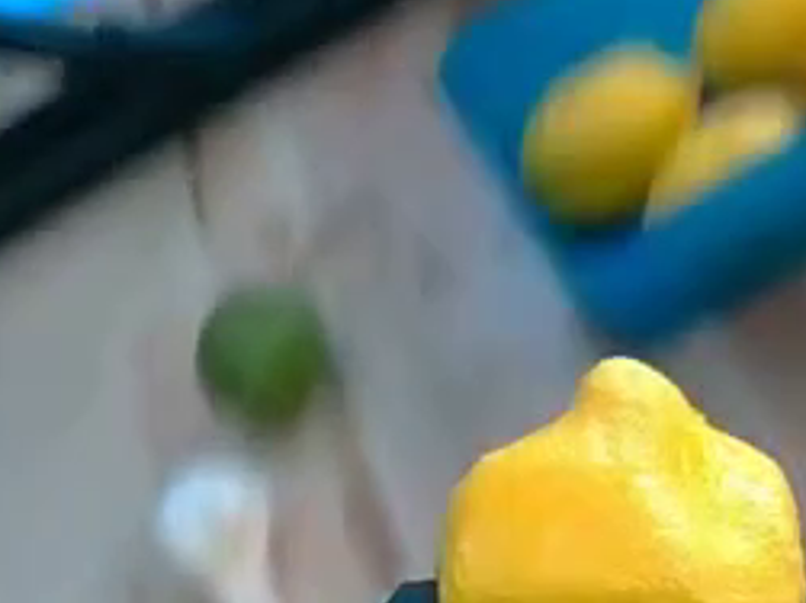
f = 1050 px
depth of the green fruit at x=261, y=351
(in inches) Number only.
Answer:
15.2
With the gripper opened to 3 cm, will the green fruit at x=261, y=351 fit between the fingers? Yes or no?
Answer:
no
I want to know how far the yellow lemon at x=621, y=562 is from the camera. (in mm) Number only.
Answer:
92
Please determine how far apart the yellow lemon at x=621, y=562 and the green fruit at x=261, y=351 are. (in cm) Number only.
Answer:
31.9
